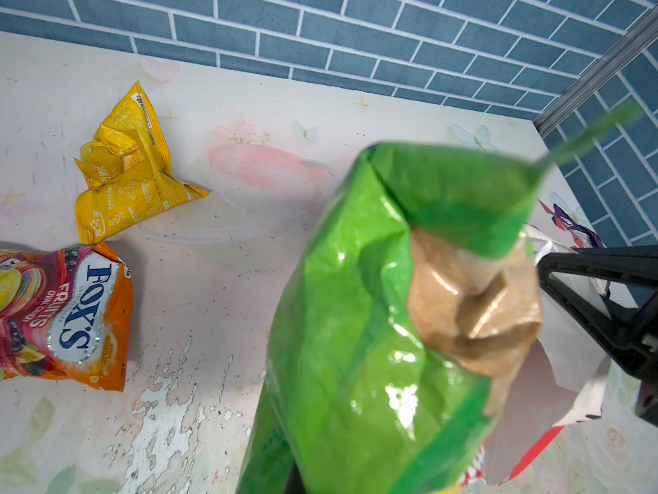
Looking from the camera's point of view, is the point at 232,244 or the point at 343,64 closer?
the point at 232,244

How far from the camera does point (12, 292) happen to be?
0.21m

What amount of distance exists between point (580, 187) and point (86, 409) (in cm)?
95.5

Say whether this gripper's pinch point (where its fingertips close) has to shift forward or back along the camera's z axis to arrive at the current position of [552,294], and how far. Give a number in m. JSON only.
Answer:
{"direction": "forward", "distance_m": 0.084}

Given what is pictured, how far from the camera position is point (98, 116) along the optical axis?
0.36 metres

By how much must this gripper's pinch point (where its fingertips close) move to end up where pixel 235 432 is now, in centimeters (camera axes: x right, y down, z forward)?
(-8.7, 10.9, 16.3)

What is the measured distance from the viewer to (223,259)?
1.061ft

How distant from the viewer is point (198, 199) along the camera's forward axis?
34.7 cm

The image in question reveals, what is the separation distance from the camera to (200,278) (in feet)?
1.00

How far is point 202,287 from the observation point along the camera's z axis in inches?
11.92

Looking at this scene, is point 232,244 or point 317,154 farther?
point 317,154

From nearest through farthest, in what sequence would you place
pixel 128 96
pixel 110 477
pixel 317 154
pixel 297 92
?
pixel 110 477 < pixel 128 96 < pixel 317 154 < pixel 297 92

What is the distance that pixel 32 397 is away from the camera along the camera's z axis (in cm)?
22.1

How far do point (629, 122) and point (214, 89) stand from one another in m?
0.80

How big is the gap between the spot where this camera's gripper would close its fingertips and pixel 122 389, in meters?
0.22

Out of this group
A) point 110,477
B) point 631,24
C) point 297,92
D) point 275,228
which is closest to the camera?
point 110,477

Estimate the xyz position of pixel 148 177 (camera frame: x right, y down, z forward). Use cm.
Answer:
(-18.3, -6.4, 27.7)

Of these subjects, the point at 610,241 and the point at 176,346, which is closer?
the point at 176,346

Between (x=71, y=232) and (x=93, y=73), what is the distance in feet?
0.77

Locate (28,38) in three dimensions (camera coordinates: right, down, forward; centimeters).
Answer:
(-40.2, -26.1, 37.8)

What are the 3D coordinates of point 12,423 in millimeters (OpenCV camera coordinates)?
(-267, 137, 210)

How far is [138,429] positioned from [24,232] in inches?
8.80

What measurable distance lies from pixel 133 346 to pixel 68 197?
0.18 m

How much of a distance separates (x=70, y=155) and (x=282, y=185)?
251 mm

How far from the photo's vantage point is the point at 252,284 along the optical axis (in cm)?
32.1

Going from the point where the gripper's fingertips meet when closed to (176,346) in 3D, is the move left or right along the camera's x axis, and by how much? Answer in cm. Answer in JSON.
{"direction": "left", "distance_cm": 15.2}

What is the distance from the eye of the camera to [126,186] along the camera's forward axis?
0.27 meters
